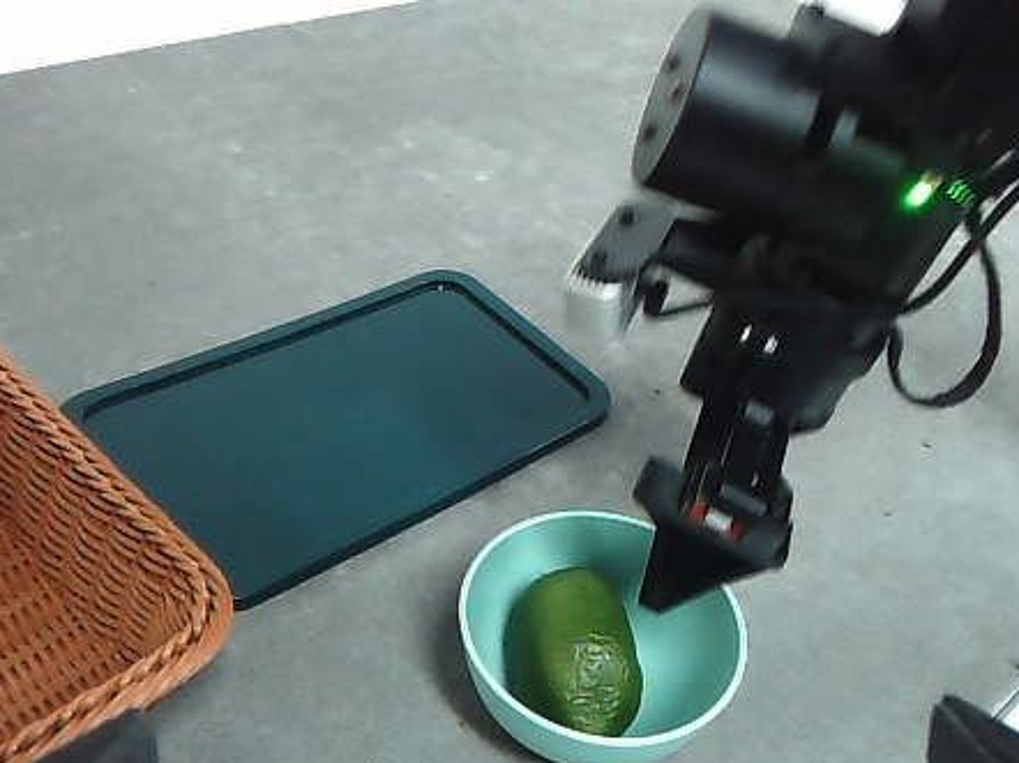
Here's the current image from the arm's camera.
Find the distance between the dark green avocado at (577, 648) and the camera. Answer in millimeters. 427
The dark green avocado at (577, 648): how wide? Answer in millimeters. 48
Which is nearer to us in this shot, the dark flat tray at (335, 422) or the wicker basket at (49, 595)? wicker basket
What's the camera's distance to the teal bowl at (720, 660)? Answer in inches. 17.3
